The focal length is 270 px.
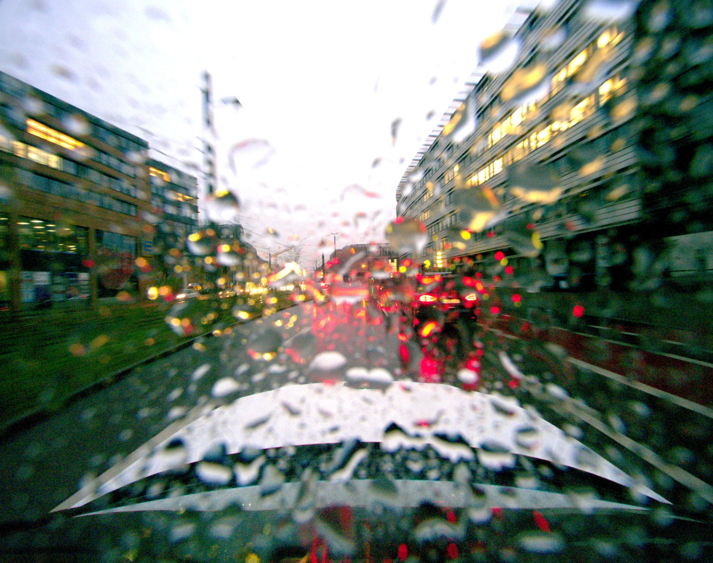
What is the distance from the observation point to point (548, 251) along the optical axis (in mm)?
24063

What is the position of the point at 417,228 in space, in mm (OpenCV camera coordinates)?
(7806, -7068, 36941)

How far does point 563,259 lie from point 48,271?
56131mm

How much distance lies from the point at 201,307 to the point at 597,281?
102ft

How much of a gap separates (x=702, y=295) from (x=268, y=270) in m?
58.4

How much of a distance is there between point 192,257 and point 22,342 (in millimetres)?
37496

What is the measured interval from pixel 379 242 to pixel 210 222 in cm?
7024

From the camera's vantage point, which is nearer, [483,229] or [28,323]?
[28,323]

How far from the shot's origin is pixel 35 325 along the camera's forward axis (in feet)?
44.7

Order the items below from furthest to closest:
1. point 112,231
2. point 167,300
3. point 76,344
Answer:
point 112,231 > point 167,300 > point 76,344

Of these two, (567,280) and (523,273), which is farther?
(523,273)

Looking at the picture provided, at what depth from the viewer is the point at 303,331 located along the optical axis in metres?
8.38

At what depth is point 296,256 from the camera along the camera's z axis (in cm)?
2441

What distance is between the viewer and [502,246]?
93.0 ft

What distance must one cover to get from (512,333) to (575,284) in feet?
55.7

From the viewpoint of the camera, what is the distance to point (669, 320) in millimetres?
8513

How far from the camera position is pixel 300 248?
2488cm

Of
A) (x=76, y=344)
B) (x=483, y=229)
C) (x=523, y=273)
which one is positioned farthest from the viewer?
(x=483, y=229)

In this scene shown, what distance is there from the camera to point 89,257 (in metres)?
36.3

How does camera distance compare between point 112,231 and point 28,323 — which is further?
point 112,231

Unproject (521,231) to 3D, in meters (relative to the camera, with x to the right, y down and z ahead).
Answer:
(15.16, -4.59, 25.31)

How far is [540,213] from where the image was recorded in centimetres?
2316

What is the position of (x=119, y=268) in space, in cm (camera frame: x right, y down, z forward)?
(-3711, -175, 4087)
